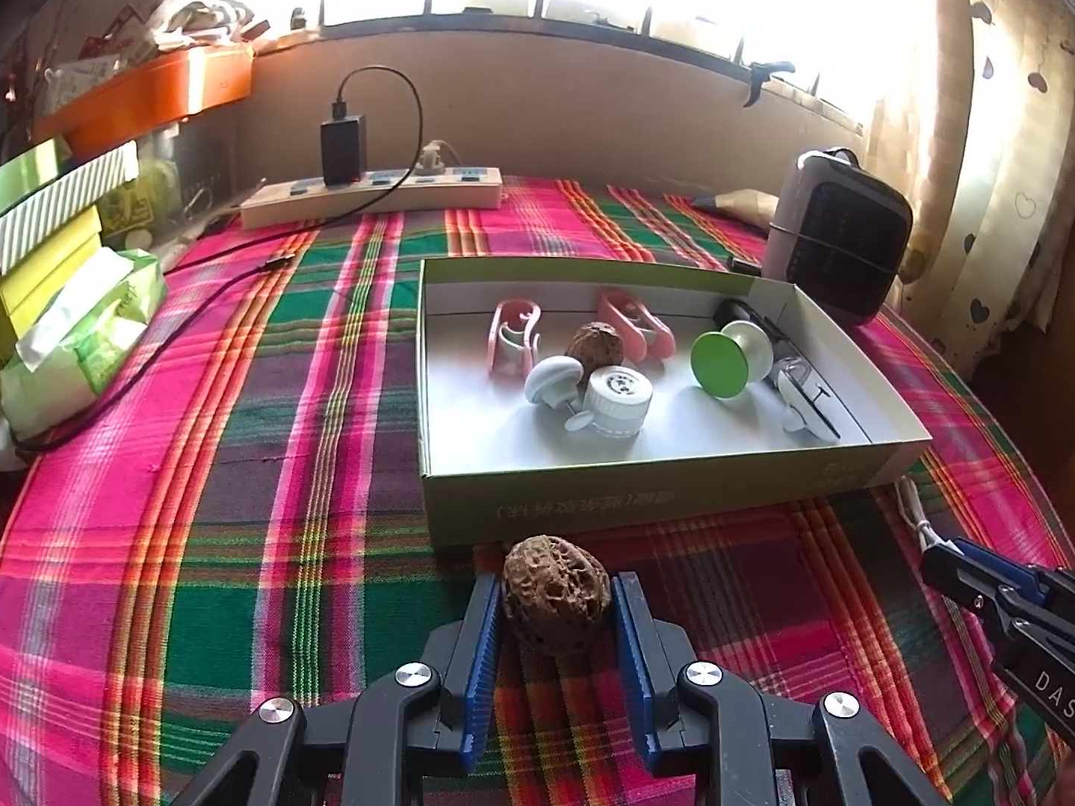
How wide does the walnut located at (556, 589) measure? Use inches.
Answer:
1.1
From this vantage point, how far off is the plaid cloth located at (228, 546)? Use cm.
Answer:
13.4
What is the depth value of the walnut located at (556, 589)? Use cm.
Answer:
10.3
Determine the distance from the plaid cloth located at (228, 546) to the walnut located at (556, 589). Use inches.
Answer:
4.8
